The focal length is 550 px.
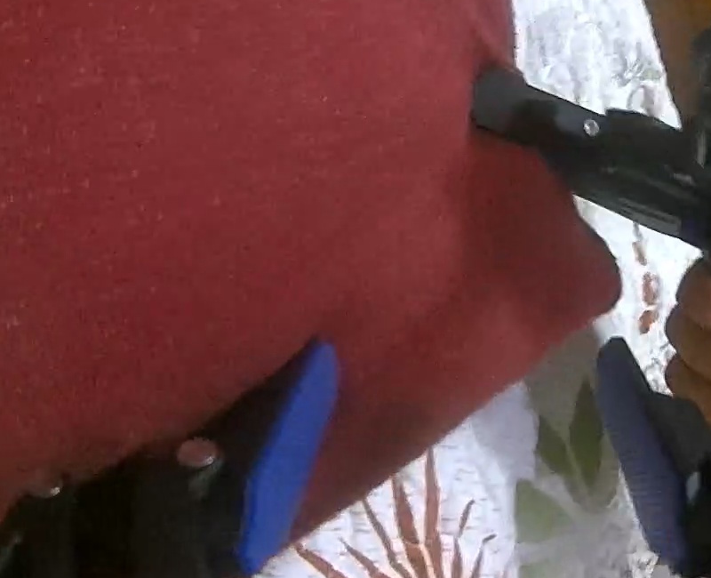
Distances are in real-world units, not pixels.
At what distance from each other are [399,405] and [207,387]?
5.7cm

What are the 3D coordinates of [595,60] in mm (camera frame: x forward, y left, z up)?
(302, -152, 146)

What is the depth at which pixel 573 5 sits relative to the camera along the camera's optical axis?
288 mm

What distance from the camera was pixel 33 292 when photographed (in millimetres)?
81

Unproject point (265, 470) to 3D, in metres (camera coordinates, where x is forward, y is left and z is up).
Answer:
(0.089, 0.016, -0.031)

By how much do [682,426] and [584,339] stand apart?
0.164 m

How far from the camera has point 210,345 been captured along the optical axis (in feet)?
0.355

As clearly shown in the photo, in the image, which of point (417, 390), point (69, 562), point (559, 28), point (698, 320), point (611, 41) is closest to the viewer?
point (69, 562)

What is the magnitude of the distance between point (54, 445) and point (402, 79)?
118mm

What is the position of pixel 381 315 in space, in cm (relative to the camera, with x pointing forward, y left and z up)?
(13.9, -0.7, -0.7)

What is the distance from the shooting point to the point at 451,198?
0.154 m

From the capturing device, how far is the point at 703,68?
0.181m

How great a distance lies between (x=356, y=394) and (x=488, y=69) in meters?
0.109

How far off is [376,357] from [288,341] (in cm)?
2.8

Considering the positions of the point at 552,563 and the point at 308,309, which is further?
the point at 552,563

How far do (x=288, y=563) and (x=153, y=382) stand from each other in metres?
0.056

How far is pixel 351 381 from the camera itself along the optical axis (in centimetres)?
13.4

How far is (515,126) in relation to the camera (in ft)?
0.536

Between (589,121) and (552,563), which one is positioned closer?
(589,121)

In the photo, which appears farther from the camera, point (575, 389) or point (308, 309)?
point (575, 389)

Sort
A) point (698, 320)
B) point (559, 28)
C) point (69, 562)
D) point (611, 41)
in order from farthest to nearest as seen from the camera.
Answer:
1. point (611, 41)
2. point (559, 28)
3. point (698, 320)
4. point (69, 562)

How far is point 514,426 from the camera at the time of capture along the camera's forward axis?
0.194m

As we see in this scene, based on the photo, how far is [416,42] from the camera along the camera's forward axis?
139 mm
